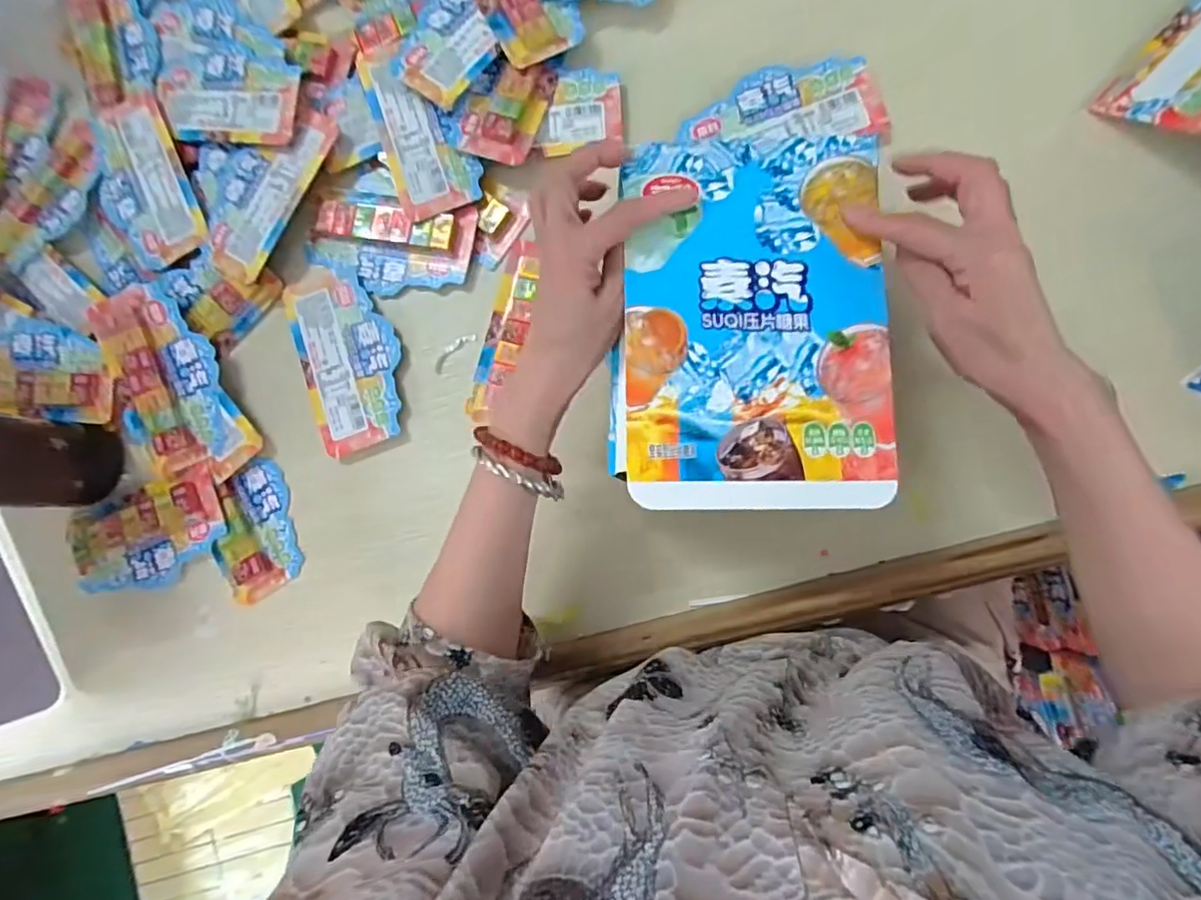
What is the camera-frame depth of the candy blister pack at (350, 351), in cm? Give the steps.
Edges: (321, 266), (374, 447)
Physical size across the line of sight ≈ 14.9 cm
Size in pixels = sqrt((374 - 321)^2 + (447 - 266)^2) = 189 px
Focal length ≈ 580 px
Depth = focal length * physical size / size in pixels = 580 * 14.9 / 189 = 45.7 cm
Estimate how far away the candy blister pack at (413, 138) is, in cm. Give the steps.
Edges: (384, 53), (438, 214)
Physical size across the line of sight ≈ 13.3 cm
Size in pixels = sqrt((438 - 384)^2 + (214 - 53)^2) = 170 px
Depth = focal length * physical size / size in pixels = 580 * 13.3 / 170 = 45.4 cm
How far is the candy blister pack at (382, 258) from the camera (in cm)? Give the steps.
Edges: (308, 245), (473, 257)
Physical size across the line of sight ≈ 13.2 cm
Size in pixels = sqrt((473 - 308)^2 + (257 - 245)^2) = 165 px
Depth = focal length * physical size / size in pixels = 580 * 13.2 / 165 = 46.4 cm
